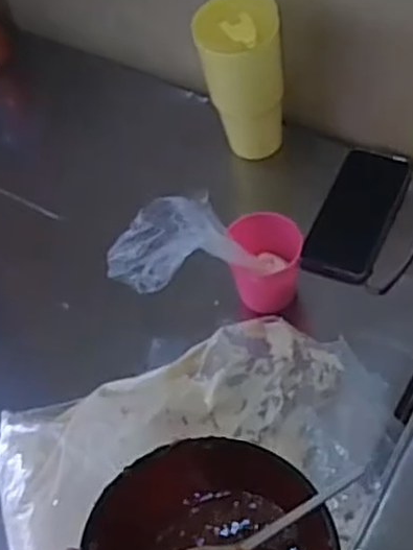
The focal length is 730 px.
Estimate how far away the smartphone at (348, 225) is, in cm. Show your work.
Edge pixels: (383, 154), (329, 278)
Real size across the view ≈ 15.6 cm
Size in pixels = √((383 - 329)² + (278 - 154)²) = 135 px
Depth = focal length × real size / size in pixels = 730 × 15.6 / 135 = 84.4 cm
